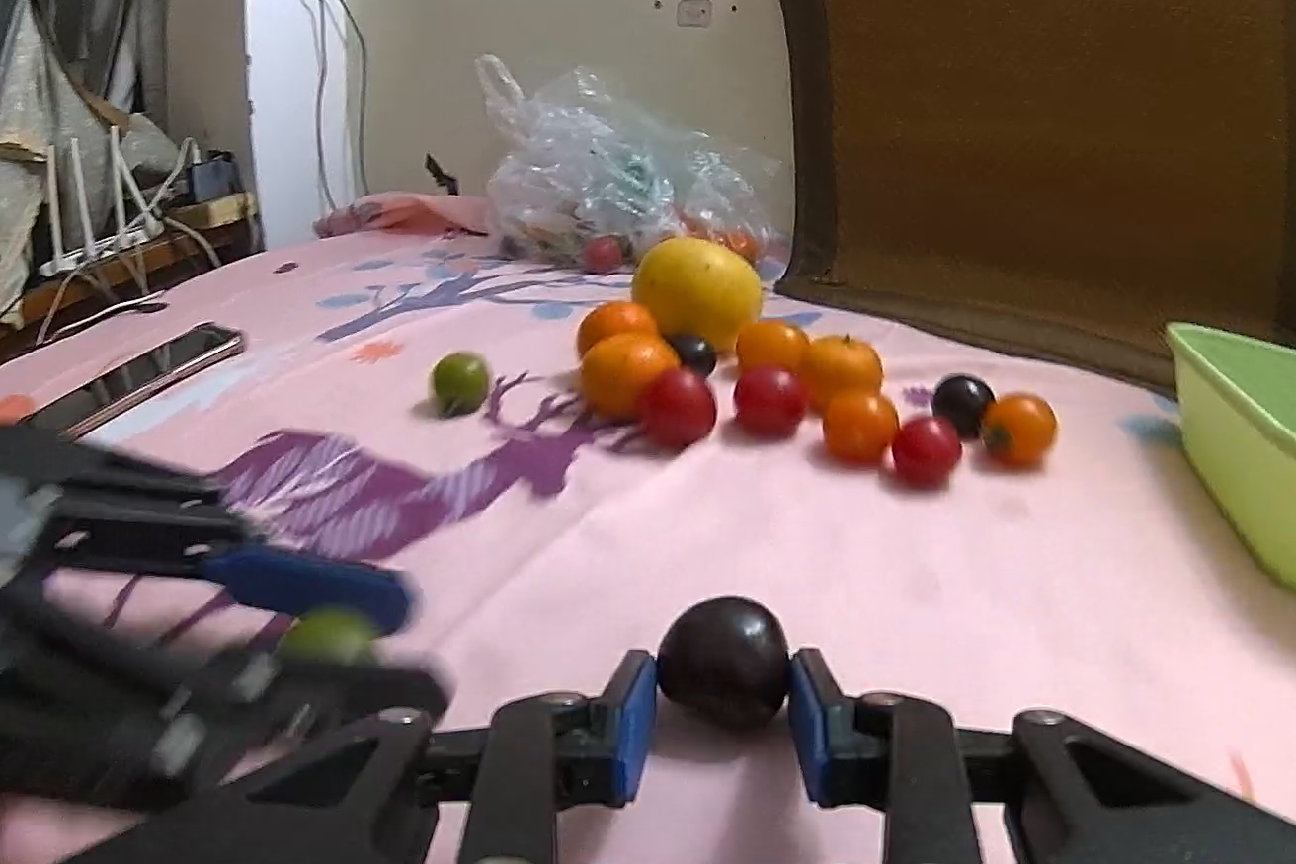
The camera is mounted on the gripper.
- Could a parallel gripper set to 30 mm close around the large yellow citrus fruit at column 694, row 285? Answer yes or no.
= No.
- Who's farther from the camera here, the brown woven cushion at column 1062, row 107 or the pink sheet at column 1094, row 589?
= brown woven cushion
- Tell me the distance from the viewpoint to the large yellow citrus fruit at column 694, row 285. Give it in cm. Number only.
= 34.2
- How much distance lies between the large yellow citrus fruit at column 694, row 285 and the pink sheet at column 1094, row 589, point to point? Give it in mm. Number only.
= 226
